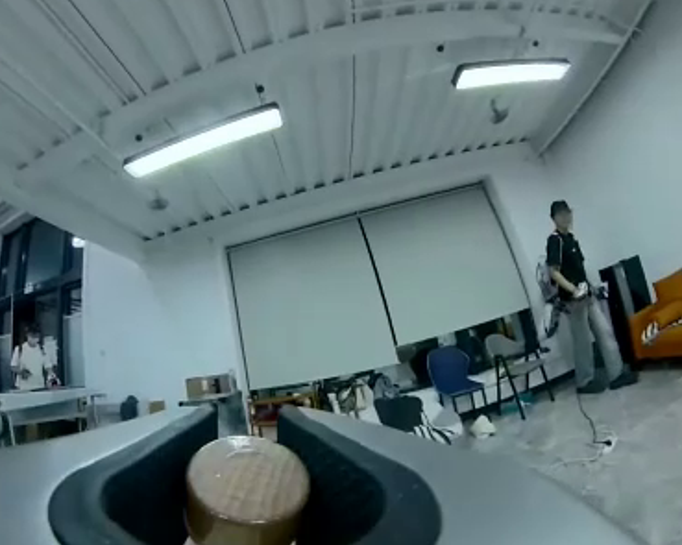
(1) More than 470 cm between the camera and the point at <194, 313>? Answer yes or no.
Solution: no
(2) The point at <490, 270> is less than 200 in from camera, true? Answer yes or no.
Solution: yes
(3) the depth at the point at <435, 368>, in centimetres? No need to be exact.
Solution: 297
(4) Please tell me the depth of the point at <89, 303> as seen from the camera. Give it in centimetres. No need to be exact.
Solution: 300
